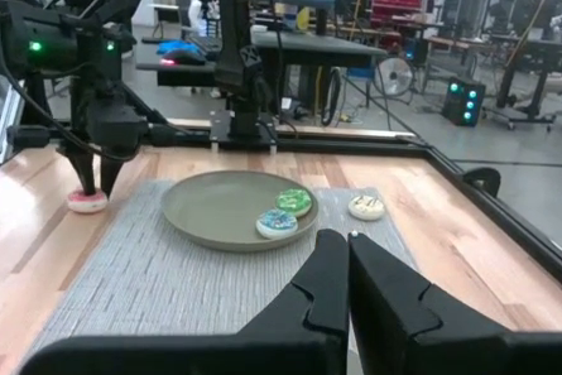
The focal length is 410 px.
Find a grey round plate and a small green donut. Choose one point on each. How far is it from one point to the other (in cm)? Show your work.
Grey round plate: at (214, 203), depth ≈ 55.2 cm
Small green donut: at (293, 201), depth ≈ 54.4 cm
Offset across the image ≈ 10.7 cm
Depth offset = 55.2 - 54.4 = 0.8 cm
Distance = sqrt(offset across the image^2 + depth offset^2) = sqrt(10.7^2 + 0.8^2) = 10.7 cm
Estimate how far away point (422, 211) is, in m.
0.61
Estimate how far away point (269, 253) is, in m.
0.47
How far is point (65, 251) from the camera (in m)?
0.43
